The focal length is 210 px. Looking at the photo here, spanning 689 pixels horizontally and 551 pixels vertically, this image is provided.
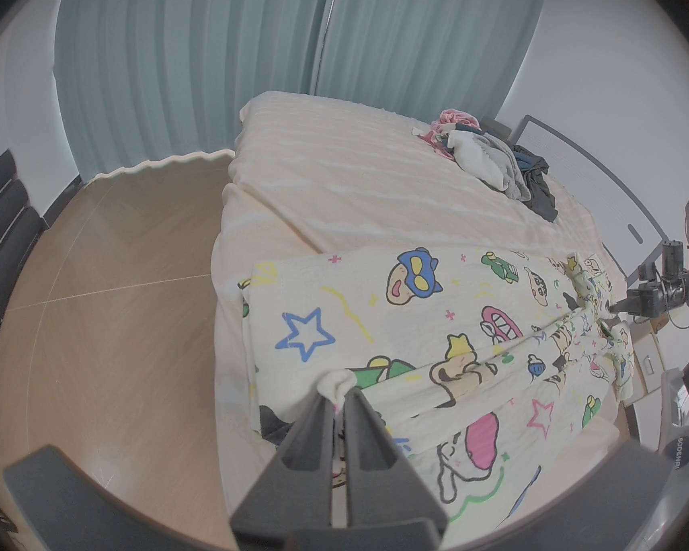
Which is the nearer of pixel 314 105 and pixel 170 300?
pixel 170 300

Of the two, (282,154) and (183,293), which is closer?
(282,154)

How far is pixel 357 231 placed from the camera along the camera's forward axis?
7.54 inches

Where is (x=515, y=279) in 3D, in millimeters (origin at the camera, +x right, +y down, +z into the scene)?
(168, 3, 170)

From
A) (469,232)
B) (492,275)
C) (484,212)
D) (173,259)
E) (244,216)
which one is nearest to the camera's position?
(492,275)

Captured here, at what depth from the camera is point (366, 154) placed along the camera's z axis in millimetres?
348

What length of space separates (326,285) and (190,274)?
678mm

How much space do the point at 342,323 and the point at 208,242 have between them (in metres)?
0.778

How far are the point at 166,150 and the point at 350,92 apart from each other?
4.155ft

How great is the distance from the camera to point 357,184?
10.16 inches

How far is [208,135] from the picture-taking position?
1.038m

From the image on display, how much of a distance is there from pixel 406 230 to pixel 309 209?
0.334 ft

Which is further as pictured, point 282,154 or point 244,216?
point 282,154

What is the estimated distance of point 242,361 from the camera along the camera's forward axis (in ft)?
0.352

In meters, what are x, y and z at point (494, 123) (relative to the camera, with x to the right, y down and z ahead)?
(1.401, -1.416, 1.422)

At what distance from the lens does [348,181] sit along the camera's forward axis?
0.258 meters

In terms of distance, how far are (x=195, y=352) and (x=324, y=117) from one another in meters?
0.737

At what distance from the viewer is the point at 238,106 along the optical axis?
972mm

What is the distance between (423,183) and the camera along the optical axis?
315 millimetres

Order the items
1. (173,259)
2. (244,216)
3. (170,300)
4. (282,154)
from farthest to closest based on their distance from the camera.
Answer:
1. (173,259)
2. (170,300)
3. (282,154)
4. (244,216)

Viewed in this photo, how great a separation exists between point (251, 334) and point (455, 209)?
31.3 centimetres

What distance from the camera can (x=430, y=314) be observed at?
0.405ft

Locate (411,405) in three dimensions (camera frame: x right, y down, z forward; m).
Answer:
(0.032, 0.061, 0.086)
